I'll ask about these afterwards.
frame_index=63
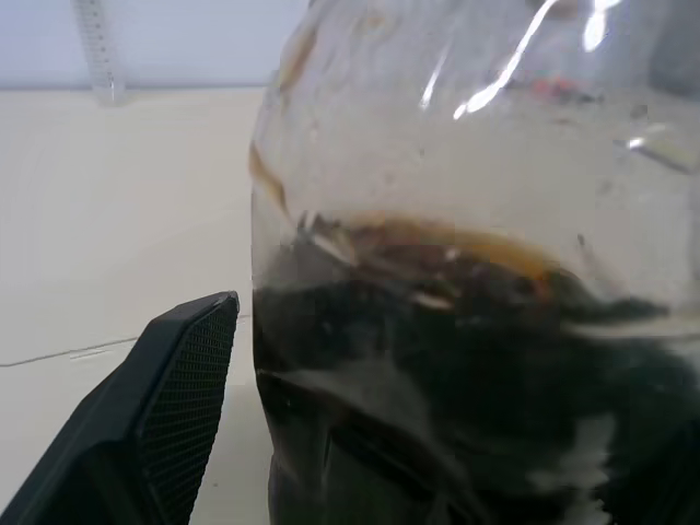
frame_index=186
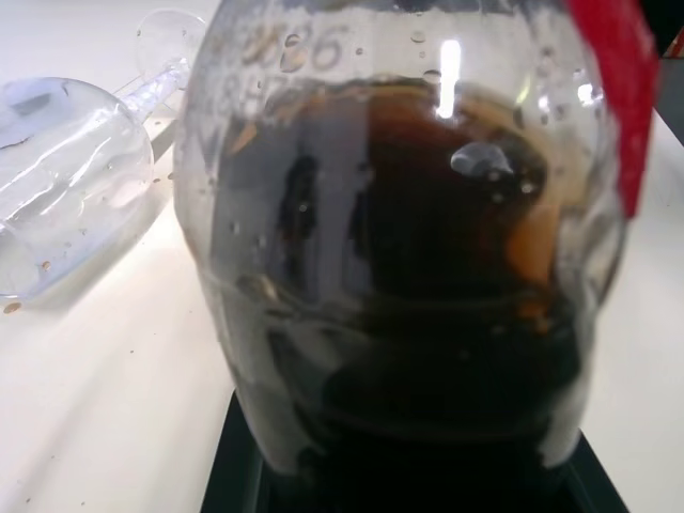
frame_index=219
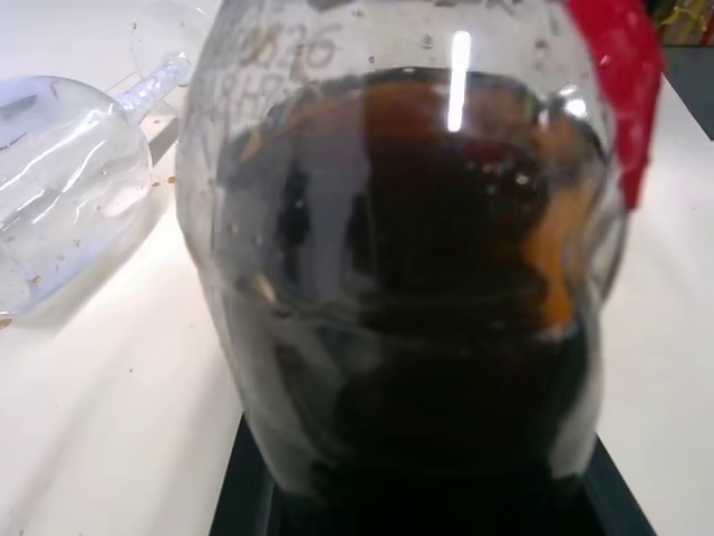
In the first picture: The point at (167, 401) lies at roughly 6.4 cm from the camera.
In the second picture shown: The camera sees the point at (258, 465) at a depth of 6.3 cm.
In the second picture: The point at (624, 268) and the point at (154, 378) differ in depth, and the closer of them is the point at (154, 378).
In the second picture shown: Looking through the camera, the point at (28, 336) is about 15.9 cm away.
